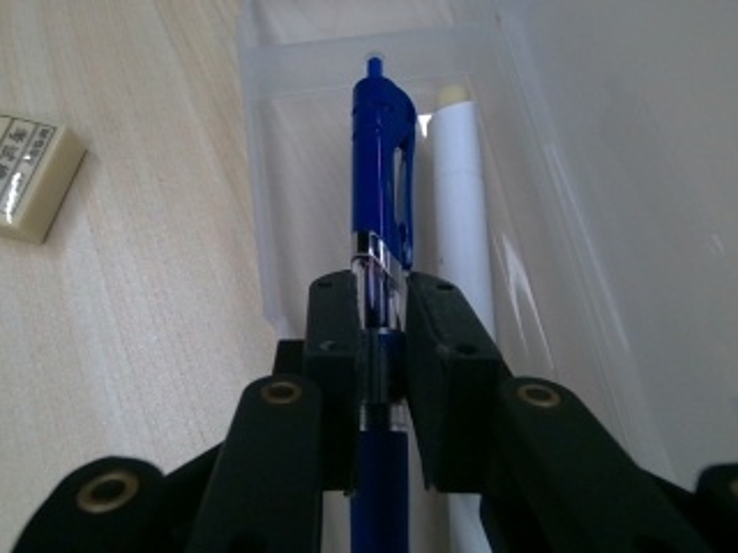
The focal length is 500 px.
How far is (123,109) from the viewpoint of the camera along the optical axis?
0.15 m

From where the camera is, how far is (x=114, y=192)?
0.14 meters

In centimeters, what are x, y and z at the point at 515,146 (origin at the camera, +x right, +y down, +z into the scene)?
(4.3, -3.8, 15.1)

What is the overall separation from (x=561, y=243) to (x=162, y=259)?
0.358ft

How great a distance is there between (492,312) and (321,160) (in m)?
0.07

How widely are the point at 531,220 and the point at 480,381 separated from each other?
0.282ft

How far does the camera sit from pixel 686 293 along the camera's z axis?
0.14 meters

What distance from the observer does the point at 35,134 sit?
12.7 centimetres

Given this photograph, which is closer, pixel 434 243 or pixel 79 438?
pixel 79 438

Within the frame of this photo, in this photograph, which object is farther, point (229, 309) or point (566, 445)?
point (229, 309)

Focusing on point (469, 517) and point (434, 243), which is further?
point (434, 243)

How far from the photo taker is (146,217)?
136 mm

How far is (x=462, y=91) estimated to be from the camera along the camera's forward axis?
0.14 m

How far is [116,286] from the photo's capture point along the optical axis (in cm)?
12.9

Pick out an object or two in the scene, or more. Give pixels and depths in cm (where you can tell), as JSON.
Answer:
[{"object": "open clear case", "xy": [582, 194]}, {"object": "white stick", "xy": [462, 194], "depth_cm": 13.1}]

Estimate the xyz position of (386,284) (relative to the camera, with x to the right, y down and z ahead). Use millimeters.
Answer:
(3, 1, 91)

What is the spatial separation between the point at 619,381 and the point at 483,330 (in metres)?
0.07

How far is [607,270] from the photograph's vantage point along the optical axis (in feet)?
0.46
